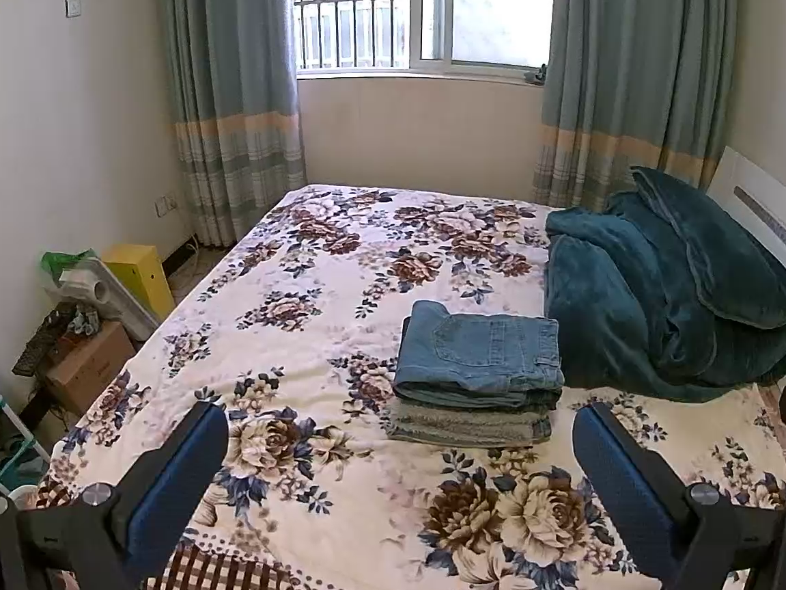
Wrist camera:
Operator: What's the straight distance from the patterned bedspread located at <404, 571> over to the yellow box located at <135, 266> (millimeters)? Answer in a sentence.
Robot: The real-world distance between the patterned bedspread located at <404, 571> and the yellow box located at <135, 266> is approximately 1551 millimeters.
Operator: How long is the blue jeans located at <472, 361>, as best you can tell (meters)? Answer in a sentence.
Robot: From one end to the other, the blue jeans located at <472, 361> is roughly 0.288 meters.
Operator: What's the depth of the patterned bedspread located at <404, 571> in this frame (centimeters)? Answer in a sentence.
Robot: The patterned bedspread located at <404, 571> appears at a camera distance of 54.5 centimeters.
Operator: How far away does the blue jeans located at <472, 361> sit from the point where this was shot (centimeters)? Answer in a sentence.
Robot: From where the picture was taken, the blue jeans located at <472, 361> is about 71.0 centimeters away.
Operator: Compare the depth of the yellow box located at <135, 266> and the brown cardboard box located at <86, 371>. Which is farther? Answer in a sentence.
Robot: Depth comparison of the yellow box located at <135, 266> and the brown cardboard box located at <86, 371>: the farther is the yellow box.
